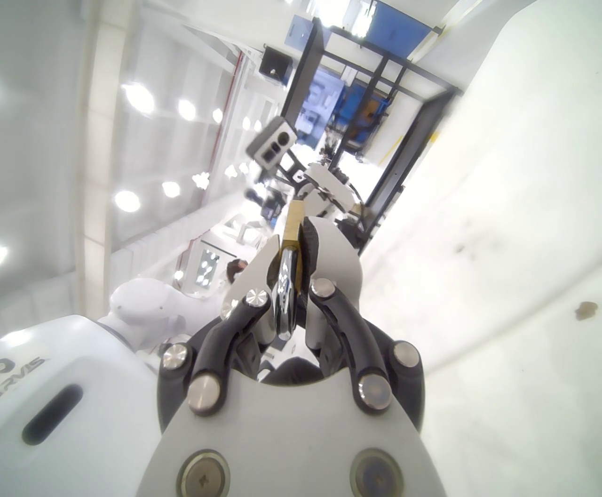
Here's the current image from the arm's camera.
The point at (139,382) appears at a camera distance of 30 cm.
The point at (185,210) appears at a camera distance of 500 cm.
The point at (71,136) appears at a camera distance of 260 cm.
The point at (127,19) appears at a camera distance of 218 cm.
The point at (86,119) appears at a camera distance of 268 cm.
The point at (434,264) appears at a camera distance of 30 cm.
